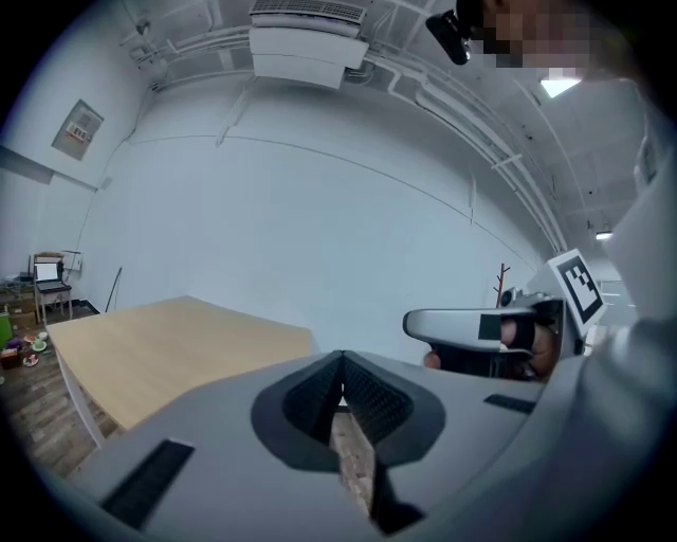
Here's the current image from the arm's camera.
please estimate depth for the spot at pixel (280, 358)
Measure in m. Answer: About 0.656 m
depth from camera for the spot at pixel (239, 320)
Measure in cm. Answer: About 91.3 cm
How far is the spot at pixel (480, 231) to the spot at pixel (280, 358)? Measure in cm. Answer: About 226.1 cm
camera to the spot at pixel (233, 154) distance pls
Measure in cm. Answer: About 100.0 cm
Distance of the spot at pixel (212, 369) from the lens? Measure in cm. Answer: About 41.1 cm
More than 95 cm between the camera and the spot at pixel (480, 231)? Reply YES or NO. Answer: YES
